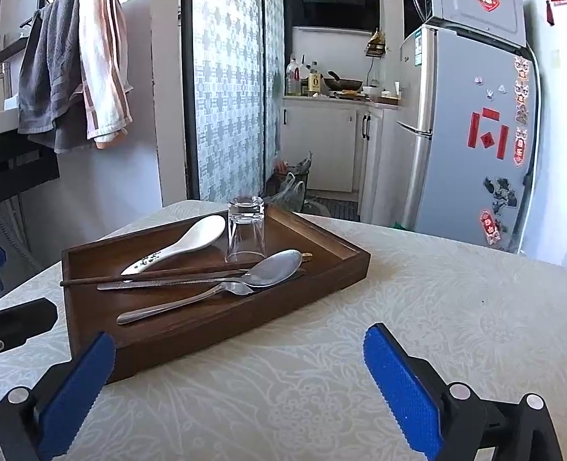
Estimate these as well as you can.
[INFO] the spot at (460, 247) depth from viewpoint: 15.7 inches
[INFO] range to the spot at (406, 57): 33.4 inches
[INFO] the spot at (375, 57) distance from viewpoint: 82.9 inches
